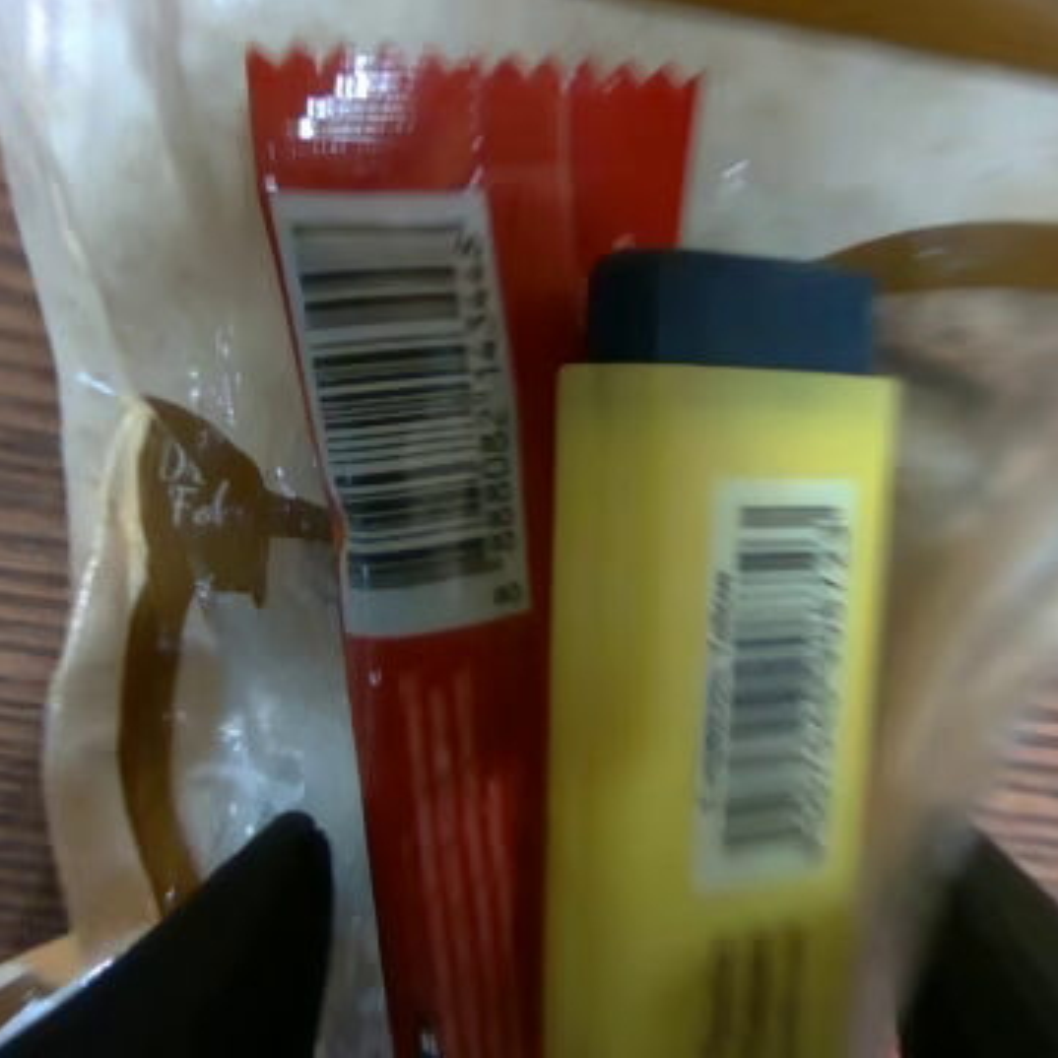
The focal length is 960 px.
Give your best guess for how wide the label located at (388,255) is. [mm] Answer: roughly 15 mm
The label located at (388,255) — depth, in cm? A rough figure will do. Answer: roughly 7 cm
